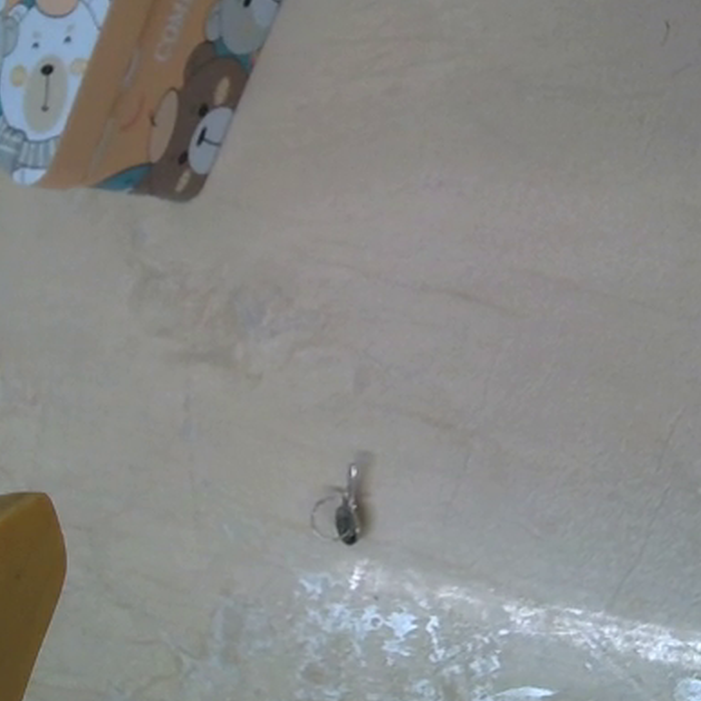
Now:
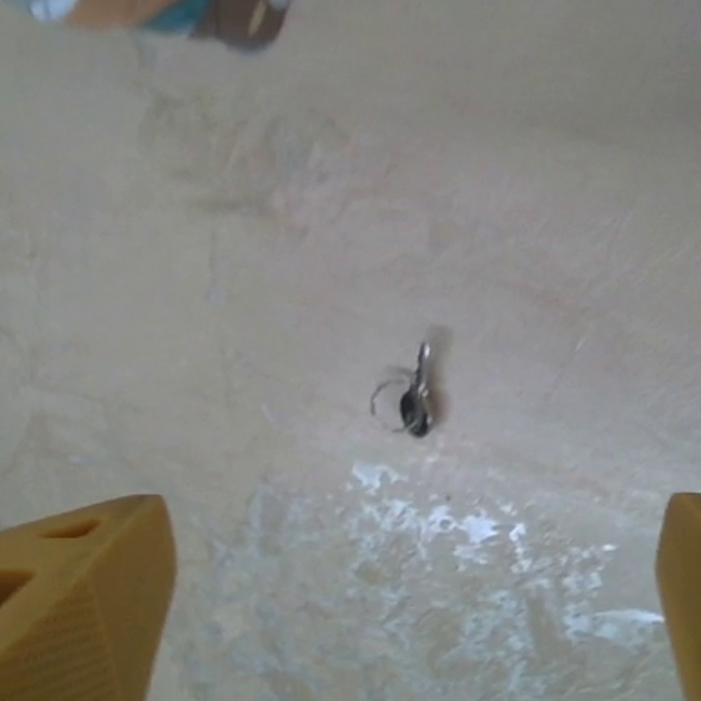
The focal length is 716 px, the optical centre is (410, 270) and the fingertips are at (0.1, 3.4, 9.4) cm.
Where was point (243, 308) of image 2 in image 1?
[210, 442]
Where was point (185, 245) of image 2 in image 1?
[164, 390]
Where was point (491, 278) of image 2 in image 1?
[402, 409]
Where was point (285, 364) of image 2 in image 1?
[243, 488]
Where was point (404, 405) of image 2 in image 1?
[338, 518]
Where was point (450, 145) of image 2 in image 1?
[367, 307]
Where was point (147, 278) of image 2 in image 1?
[132, 419]
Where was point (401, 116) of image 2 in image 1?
[330, 285]
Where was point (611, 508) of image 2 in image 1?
[503, 596]
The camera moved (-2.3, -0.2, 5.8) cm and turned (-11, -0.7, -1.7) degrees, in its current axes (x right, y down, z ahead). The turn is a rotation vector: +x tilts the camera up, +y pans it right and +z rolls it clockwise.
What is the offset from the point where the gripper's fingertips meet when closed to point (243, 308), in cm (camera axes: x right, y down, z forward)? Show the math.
Match in image 1: (210, 442)
Lens distortion: small, but there's too little parallax to triangulate reliably
Estimated depth ≈ 24.2 cm
Right of the camera = (x - centre x) × depth / focal length = (243 - 410) × 24.2 / 716 = -5.6 cm
Down from the camera = (y - centre y) × depth / focal length = (308 - 270) × 24.2 / 716 = 1.3 cm
Offset = (right, down, depth) - fingertips = (-5.6, 1.3, 24.2) - (0.1, 3.4, 9.4) = (-5.7, -2.1, 14.8) cm
If I closed now, would that point be between the fingertips? no
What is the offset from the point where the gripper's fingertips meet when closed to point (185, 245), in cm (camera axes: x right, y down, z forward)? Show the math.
Match in image 1: (164, 390)
Lens distortion: small, but there's too little parallax to triangulate reliably
Estimated depth ≈ 25.2 cm
Right of the camera = (x - centre x) × depth / focal length = (185 - 410) × 25.2 / 716 = -7.9 cm
Down from the camera = (y - centre y) × depth / focal length = (245 - 270) × 25.2 / 716 = -0.9 cm
Offset = (right, down, depth) - fingertips = (-7.9, -0.9, 25.2) - (0.1, 3.4, 9.4) = (-8.0, -4.3, 15.8) cm
If I closed now, would that point be between the fingertips? no
